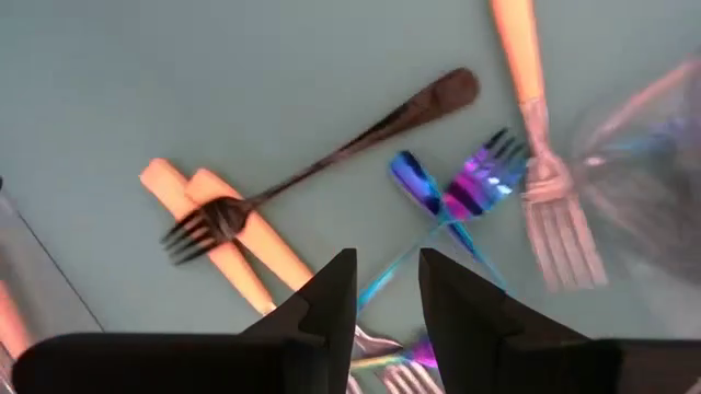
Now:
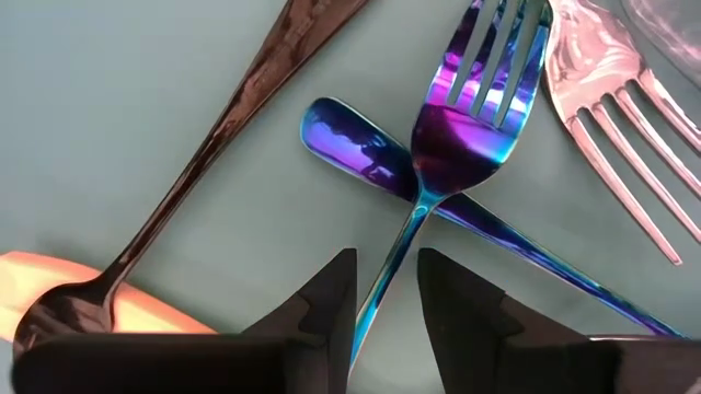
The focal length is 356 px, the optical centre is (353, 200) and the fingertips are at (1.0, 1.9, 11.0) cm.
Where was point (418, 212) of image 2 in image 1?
[435, 225]
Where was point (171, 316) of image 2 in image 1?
[276, 240]
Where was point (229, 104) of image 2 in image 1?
[354, 139]
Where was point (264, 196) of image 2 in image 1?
[353, 192]
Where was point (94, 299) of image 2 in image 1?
[238, 211]
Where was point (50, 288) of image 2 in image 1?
[218, 196]
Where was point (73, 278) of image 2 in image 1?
[231, 195]
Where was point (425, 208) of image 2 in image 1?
[439, 223]
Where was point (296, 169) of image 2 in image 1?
[377, 183]
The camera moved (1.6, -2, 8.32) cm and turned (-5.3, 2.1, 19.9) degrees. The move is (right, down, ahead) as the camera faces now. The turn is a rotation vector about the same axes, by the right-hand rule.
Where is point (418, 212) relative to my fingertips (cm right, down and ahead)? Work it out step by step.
In image 1: (435, 225)
Lens distortion: small
With the camera's turn undone = (435, 225) rotated by (5.3, -2.1, -19.9) degrees = (420, 166)
Disparity in y = 166 - 212 = -46 px
Pixels from centre = 166 - 200 = -34 px
Depth = (focal length × move down - pixels from centre × move ahead) / disparity = (356 × (-2) - (-34) × 8.32) / (-46) = (-712 - (-282.88)) / (-46) = -429.12 / (-46) = 9.3 cm
Right of the camera = (x - centre x) × depth / focal length = (418 - 353) × 9.3 / 356 = 1.7 cm
Down from the camera = (y - centre y) × depth / focal length = (212 - 200) × 9.3 / 356 = 0.3 cm
Offset = (right, down, depth) - fingertips = (1.7, 0.3, 9.3) - (1.0, 1.9, 11.0) = (0.7, -1.6, -1.7) cm
Is that point where the fingertips would close? no
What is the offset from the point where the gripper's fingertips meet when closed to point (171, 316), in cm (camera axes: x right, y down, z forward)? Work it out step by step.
In image 1: (276, 240)
Lens distortion: small
With the camera's turn undone = (276, 240) rotated by (5.3, -2.1, -19.9) degrees = (276, 234)
Disparity in x = 276 - 171 = 105 px
Pixels from centre = 276 - 353 = -77 px
Depth = (focal length × move right - pixels from centre × move ahead) / disparity = (356 × 1.6 - (-77) × 8.32) / 105 = (569.6 - (-640.64)) / 105 = 1210.24 / 105 = 11.5 cm
Right of the camera = (x - centre x) × depth / focal length = (171 - 353) × 11.5 / 356 = -5.9 cm
Down from the camera = (y - centre y) × depth / focal length = (316 - 200) × 11.5 / 356 = 3.7 cm
Offset = (right, down, depth) - fingertips = (-5.9, 3.7, 11.5) - (1.0, 1.9, 11.0) = (-6.9, 1.8, 0.5) cm
Is that point where the fingertips would close? no
